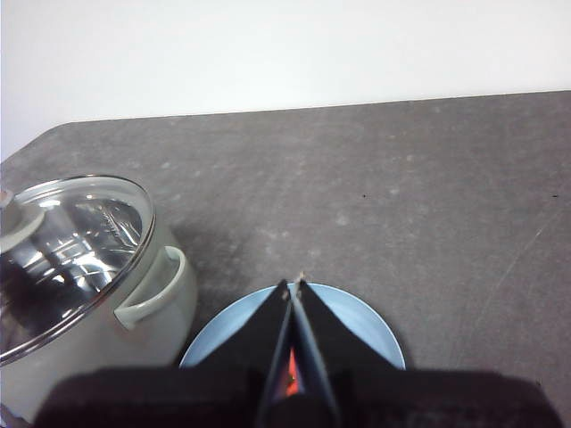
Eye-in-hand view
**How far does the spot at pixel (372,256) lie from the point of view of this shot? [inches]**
18.1

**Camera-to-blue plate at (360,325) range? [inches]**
15.1

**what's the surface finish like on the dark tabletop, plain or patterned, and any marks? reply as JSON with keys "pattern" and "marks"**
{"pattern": "mostly plain, slightly mottled", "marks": "a few small specks and faint scratches"}

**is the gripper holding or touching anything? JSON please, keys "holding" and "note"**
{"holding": "unclear", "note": "fingers look closed over the plate, with a red item partly hidden behind them"}

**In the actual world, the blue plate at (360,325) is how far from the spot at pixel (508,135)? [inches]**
15.4

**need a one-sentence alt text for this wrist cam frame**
A dark gripper reaches over a light blue plate on a dark grey table, with a lidded pot to the left.

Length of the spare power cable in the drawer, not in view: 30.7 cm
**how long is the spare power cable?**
30.7 cm

